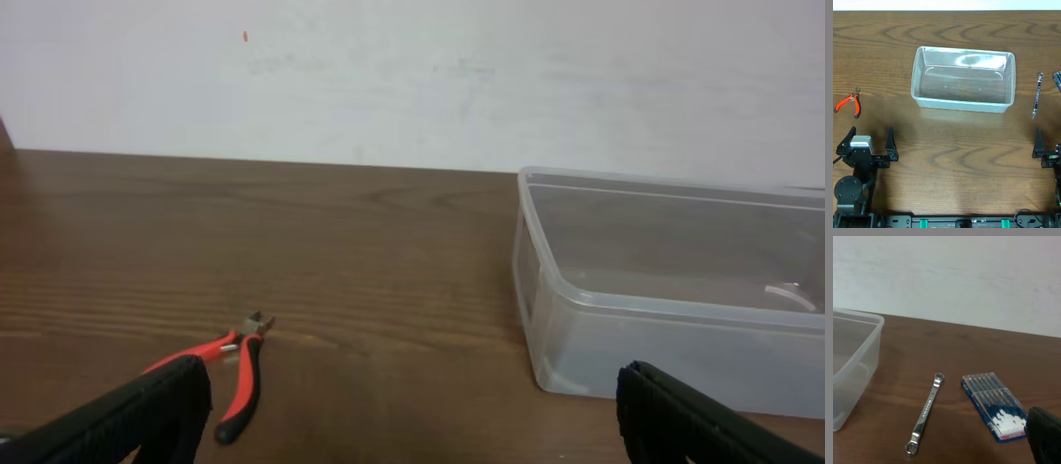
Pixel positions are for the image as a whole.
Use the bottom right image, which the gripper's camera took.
Query: How far must the jaws travel forward to reach the level of the silver wrench at pixel <925, 413> in inches?
Result: 6.8
Query: The silver wrench at pixel <925, 413>, left or right of the fingertips, and how much in inches? Positive means right.
Result: -0.1
Query: how far do the fingers have to go forward to get to the blue bit case at pixel <994, 406>
Answer in inches.
Result: 7.6
